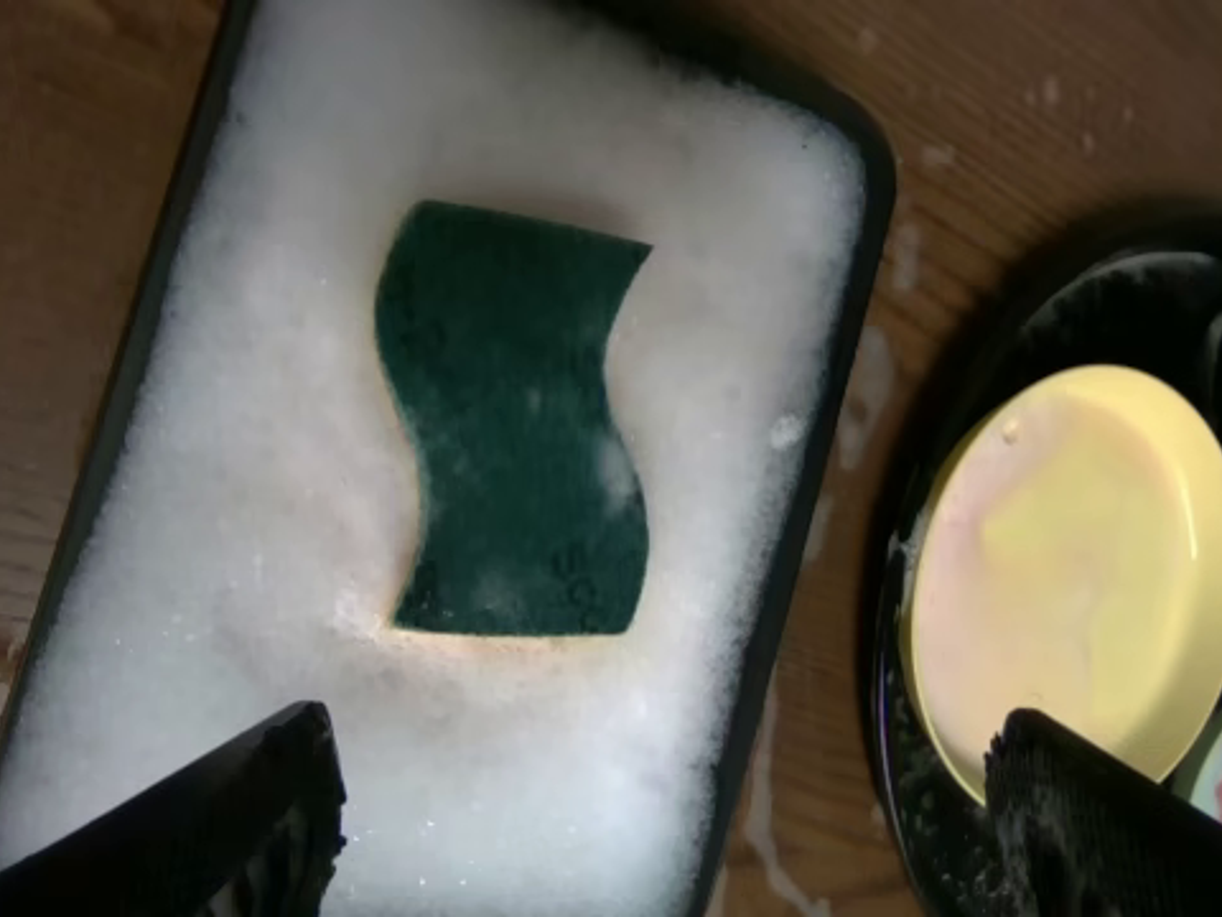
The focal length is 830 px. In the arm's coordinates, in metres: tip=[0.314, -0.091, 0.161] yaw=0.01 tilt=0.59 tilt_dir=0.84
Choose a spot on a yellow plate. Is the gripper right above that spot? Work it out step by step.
Yellow plate: pixel (1080, 564)
Where the gripper would land: (452, 569)
Offset right in the image ≈ 0.262 m
Offset up in the image ≈ -0.016 m
Image right, in the arm's axes = (cos(yaw), sin(yaw)) = (cos(0.01), sin(0.01)) = (1.000, 0.010)
Image up, in the arm's axes = (-sin(yaw), cos(yaw)) = (-0.010, 1.000)
Move = offset right * image right + offset up * image up = 0.262 * (1.000, 0.010) + (-0.016) * (-0.010, 1.000) = (0.262, -0.013) m
Goal = tip + move = (0.314, -0.091) + (0.262, -0.013) = (0.576, -0.104) m
Distance to move = sqrt(0.262^2 + (-0.013)^2) = 0.262 m
Lined up (within 0.02 m)? 0.262 >= 0.02, so no
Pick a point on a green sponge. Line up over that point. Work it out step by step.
Green sponge: pixel (502, 284)
Where the gripper would land: (452, 569)
Offset right in the image ≈ 0.013 m
Offset up in the image ≈ 0.076 m
Image right, in the arm's axes = (cos(yaw), sin(yaw)) = (cos(0.01), sin(0.01)) = (1.000, 0.010)
Image up, in the arm's axes = (-sin(yaw), cos(yaw)) = (-0.010, 1.000)
Move = offset right * image right + offset up * image up = 0.013 * (1.000, 0.010) + 0.076 * (-0.010, 1.000) = (0.012, 0.076) m
Goal = tip + move = (0.314, -0.091) + (0.012, 0.076) = (0.326, -0.015) m
Distance to move = sqrt(0.012^2 + 0.076^2) = 0.077 m
Lined up to begin with (within 0.02 m)? 0.077 >= 0.02, so no
